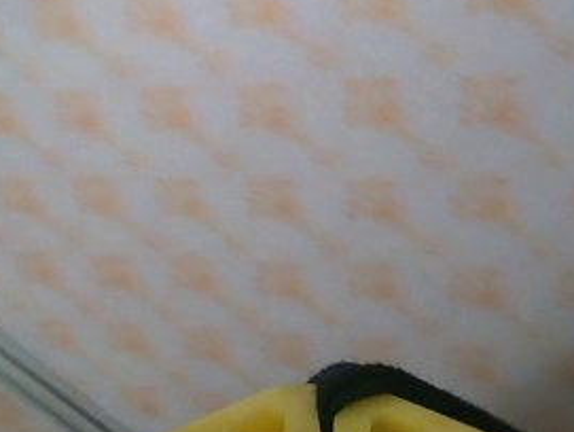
1. Between point (452, 62) and point (217, 314), how much farther out is the latter? Use m. Number only.
0.250
2. How far off is point (369, 308) from whoever took this picture? Use m. Number only.
0.787
3. Tell me how much more distant point (185, 384) is than point (126, 187). Use m. Number only.
0.145
4. What's the depth of point (513, 344) in this frame? Use m. Number only.
0.755
5. distance from camera to point (443, 422)? Use m. Number only.
0.082
